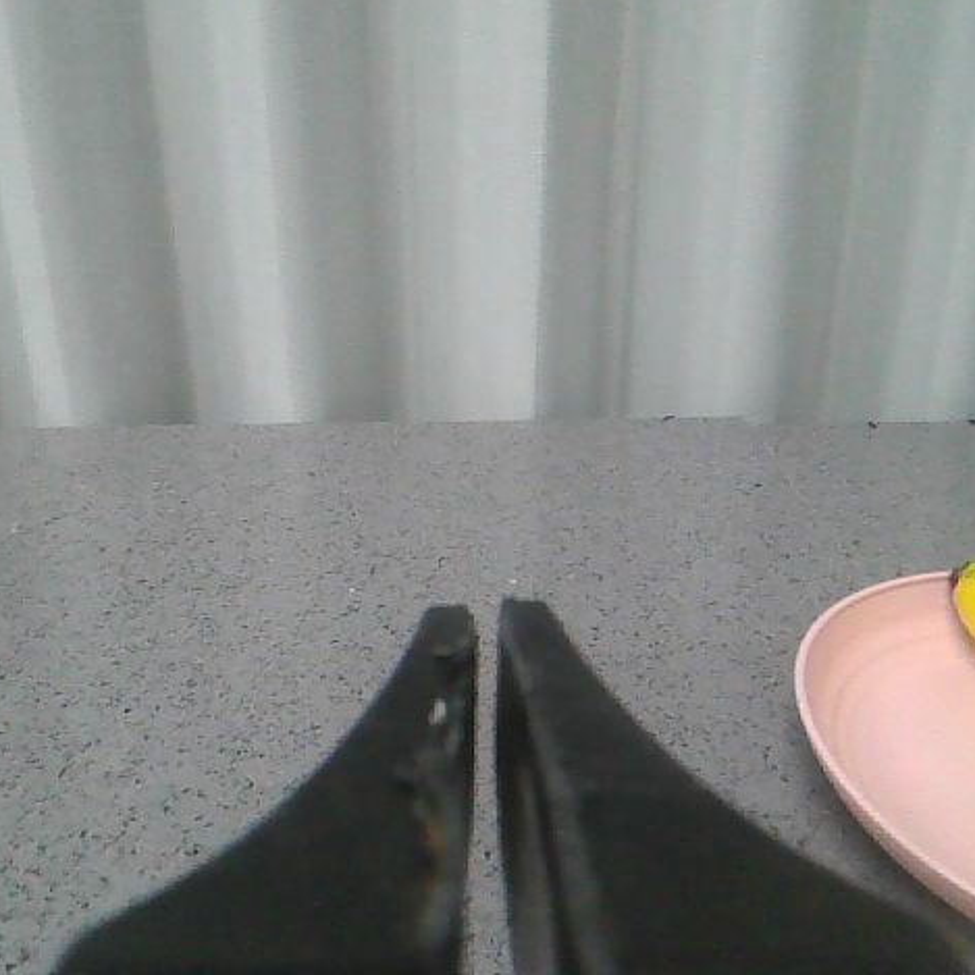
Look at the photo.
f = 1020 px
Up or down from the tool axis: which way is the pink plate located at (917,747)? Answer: down
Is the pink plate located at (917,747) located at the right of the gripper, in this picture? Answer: yes
